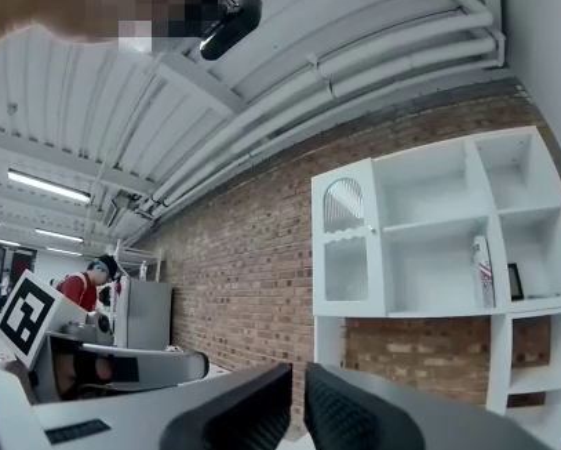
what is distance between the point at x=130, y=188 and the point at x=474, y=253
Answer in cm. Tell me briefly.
About 341 centimetres, straight-line.
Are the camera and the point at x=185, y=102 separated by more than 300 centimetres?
No
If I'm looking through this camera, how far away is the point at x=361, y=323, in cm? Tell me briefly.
That's 92 centimetres.
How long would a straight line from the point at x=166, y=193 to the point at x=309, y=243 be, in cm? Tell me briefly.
206 centimetres
